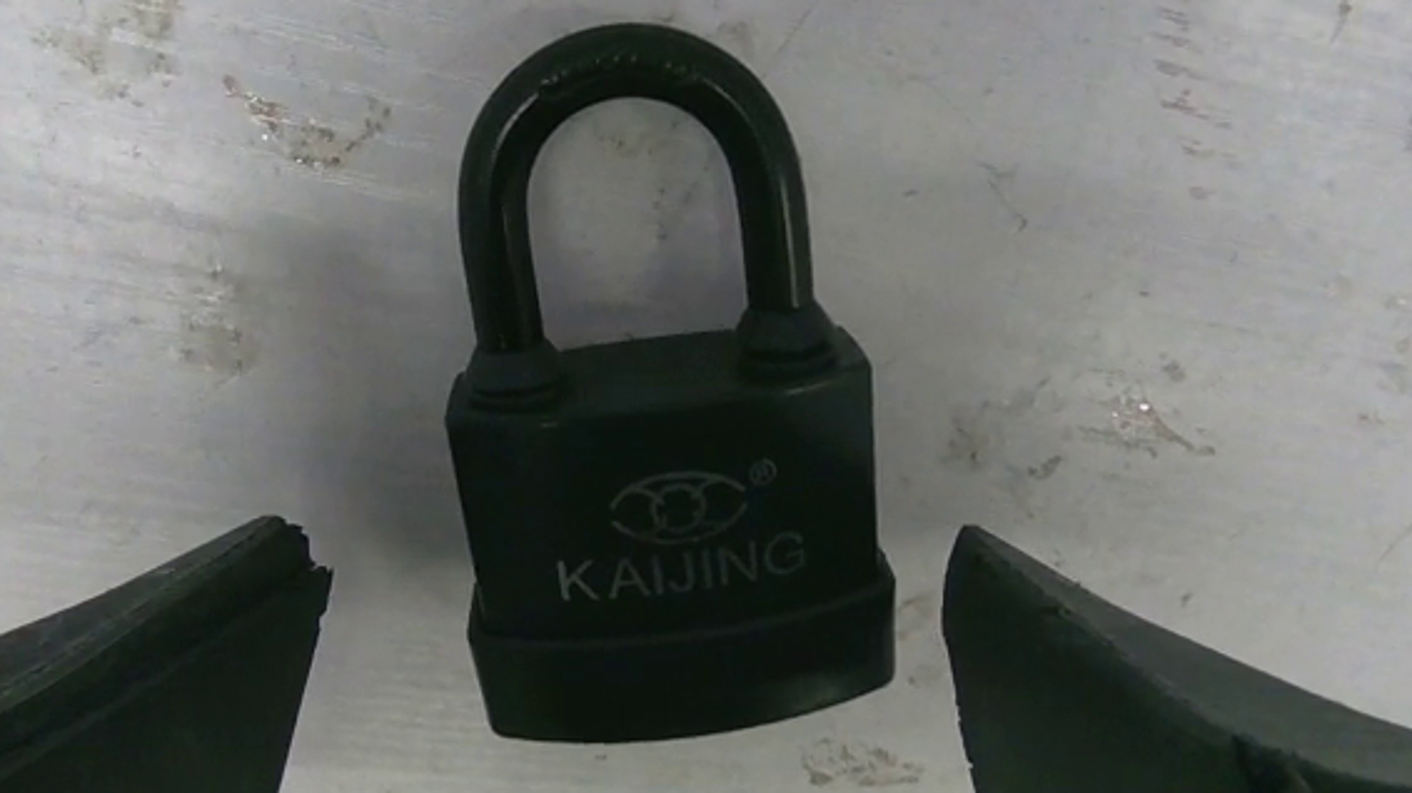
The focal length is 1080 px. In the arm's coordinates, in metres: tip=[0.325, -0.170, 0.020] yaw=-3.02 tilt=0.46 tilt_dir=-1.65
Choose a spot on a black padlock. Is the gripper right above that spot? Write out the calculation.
Black padlock: pixel (667, 455)
Where the gripper would land: (620, 542)
Gap right in the image ≈ 0.004 m
Gap up in the image ≈ 0.020 m
Image right, in the arm's axes = (cos(yaw), sin(yaw)) = (cos(-3.02), sin(-3.02)) = (-0.993, -0.121)
Image up, in the arm's axes = (-sin(yaw), cos(yaw)) = (0.121, -0.993)
Move = gap right · image right + gap up · image up = 0.004 · (-0.993, -0.121) + 0.020 · (0.121, -0.993) = (-0.002, -0.020) m
Target = tip + move = (0.325, -0.170) + (-0.002, -0.020) = (0.323, -0.190) m
Length of the move = √((-0.002)² + (-0.020)²) = 0.02010 m
Lined up (within 0.02 m)? 0.02010 ≥ 0.02, so no
